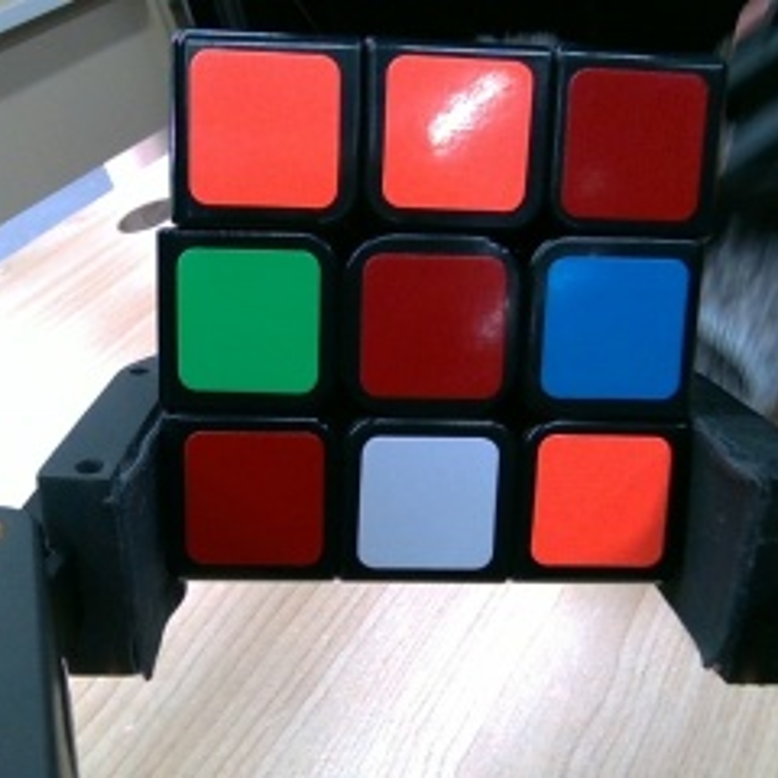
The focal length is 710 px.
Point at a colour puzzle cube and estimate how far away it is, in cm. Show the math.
Position in the image: (432, 241)
Opposite edges: (160, 301), (691, 325)
Size in the image = √((691 − 160)² + (325 − 301)²) = 532 px
Actual size ≈ 6.0 cm
Distance = focal length × actual size / size in the image = 710 × 6.0 / 532 = 8.0 cm
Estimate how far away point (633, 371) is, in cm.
8.1
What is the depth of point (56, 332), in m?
0.40
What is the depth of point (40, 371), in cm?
37.4
